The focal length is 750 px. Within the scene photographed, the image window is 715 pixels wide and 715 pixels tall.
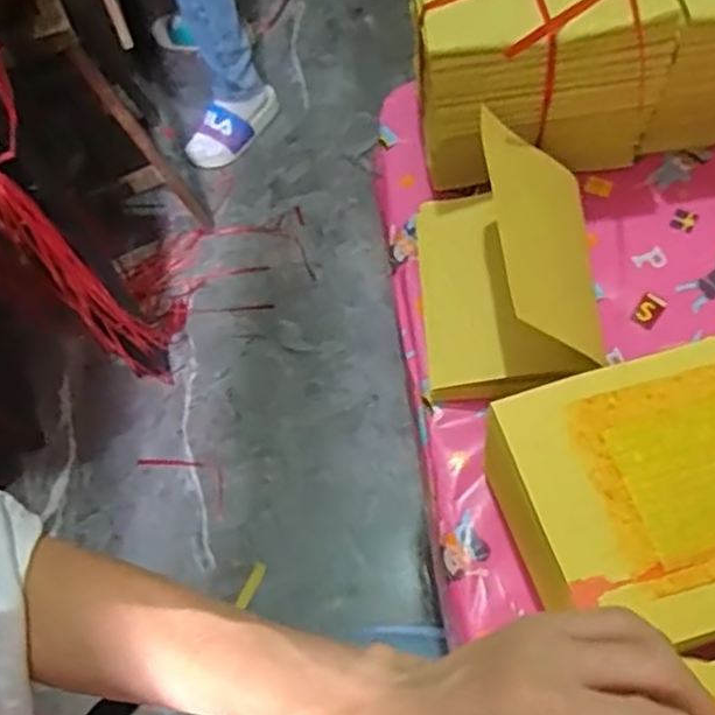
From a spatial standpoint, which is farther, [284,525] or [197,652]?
[284,525]

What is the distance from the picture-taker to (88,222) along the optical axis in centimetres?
160.8

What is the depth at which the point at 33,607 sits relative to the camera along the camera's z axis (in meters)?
0.33

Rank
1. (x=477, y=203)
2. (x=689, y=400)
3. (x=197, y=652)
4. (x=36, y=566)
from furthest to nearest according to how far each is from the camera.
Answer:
(x=477, y=203) → (x=689, y=400) → (x=36, y=566) → (x=197, y=652)

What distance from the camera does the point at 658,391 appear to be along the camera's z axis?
431mm

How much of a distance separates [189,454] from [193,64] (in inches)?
39.57

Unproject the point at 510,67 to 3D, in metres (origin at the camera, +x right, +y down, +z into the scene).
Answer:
(0.101, -0.185, 0.501)

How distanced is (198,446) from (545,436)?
1.02 metres

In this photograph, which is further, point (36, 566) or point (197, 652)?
point (36, 566)

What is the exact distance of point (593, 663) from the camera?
23.6cm

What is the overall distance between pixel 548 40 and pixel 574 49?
0.064ft

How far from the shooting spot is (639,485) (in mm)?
401

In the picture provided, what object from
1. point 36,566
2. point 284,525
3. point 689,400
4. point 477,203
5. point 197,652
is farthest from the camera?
point 284,525

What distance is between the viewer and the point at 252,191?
1615 mm

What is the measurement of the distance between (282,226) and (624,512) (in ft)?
4.20

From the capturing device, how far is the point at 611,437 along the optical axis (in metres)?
0.41

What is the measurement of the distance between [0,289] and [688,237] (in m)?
1.33

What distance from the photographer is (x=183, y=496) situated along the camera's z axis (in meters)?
1.33

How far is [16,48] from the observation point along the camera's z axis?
123.8 cm

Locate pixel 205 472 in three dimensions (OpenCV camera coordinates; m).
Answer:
(-0.265, 0.211, 1.333)

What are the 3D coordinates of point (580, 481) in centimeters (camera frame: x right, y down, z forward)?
(12.5, 7.0, 40.2)

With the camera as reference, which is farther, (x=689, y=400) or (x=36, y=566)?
(x=689, y=400)

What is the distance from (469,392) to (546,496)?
123 mm
